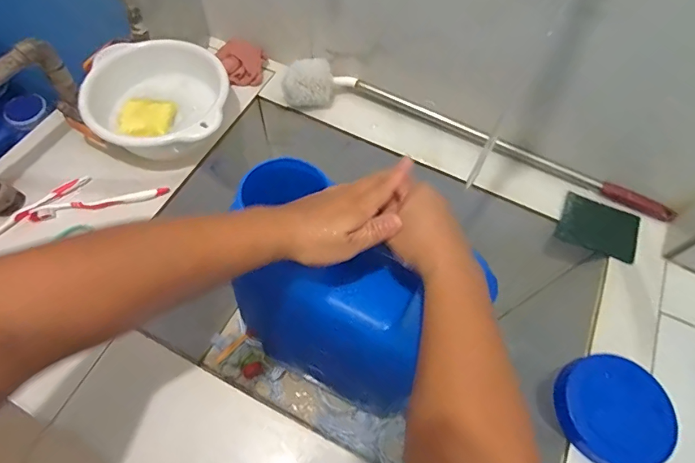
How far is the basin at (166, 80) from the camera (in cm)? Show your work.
Endpoints: (78, 93), (229, 93)
Real span ≈ 22.8 cm
Span in pixels = 229 - 78 = 151 px
Focal length ≈ 430 px
Distance from the camera = focal length * real span / span in pixels = 430 * 22.8 / 151 = 64.9 cm
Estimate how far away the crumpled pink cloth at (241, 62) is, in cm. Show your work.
Endpoints: (217, 57), (266, 57)
Real span ≈ 8.4 cm
Span in pixels = 266 - 217 = 49 px
Distance from the camera = focal length * real span / span in pixels = 430 * 8.4 / 49 = 73.7 cm
